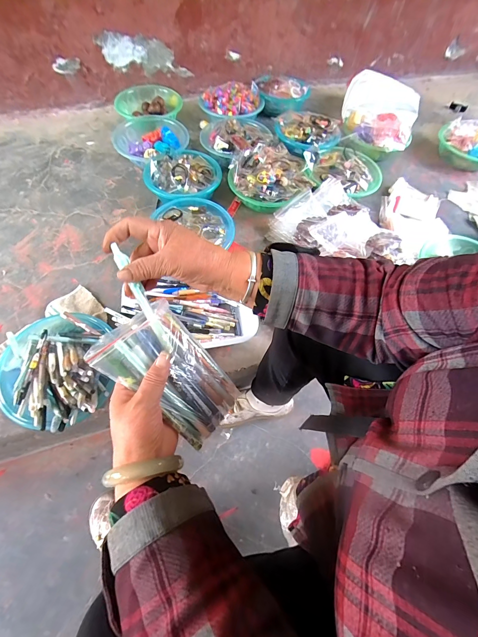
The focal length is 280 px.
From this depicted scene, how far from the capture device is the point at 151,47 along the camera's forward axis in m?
1.06

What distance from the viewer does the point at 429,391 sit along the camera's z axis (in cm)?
23.4

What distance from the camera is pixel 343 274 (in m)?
0.32

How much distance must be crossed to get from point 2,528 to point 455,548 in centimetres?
86.8

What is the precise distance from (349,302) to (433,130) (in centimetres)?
135.5

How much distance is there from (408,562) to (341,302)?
222mm

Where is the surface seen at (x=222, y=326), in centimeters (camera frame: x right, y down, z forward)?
(-3.8, 1.9, 66.1)

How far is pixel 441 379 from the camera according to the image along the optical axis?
227 mm

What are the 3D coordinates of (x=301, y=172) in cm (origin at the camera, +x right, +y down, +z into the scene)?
(19.3, -45.0, 86.7)

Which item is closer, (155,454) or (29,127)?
(155,454)

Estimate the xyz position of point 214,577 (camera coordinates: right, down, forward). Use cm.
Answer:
(-1.9, 20.2, 22.0)

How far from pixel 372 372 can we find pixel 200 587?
328 mm

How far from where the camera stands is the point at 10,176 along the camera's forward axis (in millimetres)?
924

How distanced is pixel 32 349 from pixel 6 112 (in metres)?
1.10

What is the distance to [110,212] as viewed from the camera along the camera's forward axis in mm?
849

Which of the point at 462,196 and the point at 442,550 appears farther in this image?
the point at 462,196

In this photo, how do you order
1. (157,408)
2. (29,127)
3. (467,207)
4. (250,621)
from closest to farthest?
(250,621) < (157,408) < (467,207) < (29,127)

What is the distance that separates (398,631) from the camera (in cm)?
15.9

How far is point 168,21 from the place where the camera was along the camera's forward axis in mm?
1019

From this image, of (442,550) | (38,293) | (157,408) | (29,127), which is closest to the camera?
(442,550)

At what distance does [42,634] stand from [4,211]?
1.02 m

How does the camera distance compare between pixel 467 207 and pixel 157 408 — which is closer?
pixel 157 408

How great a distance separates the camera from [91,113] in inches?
44.91
